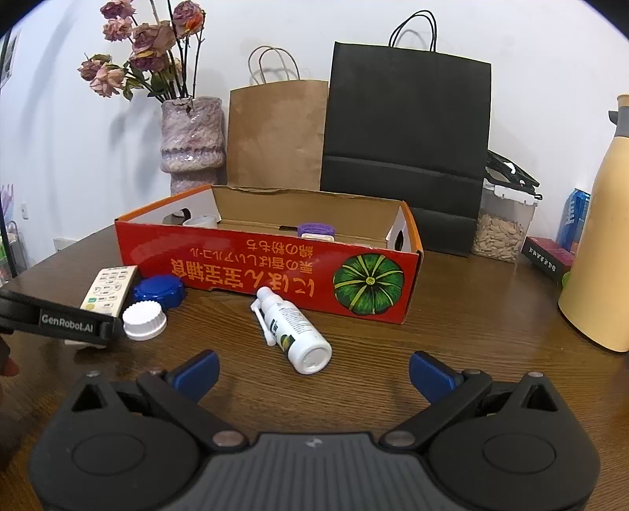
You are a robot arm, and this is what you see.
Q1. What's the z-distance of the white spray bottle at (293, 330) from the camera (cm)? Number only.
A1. 20.1

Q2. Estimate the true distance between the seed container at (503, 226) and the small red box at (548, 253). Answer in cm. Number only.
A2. 10.8

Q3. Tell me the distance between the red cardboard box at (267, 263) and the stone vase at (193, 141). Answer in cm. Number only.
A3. 37.1

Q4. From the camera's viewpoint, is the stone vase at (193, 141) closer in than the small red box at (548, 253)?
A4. no

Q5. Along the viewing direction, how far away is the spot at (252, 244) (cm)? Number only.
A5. 25.0

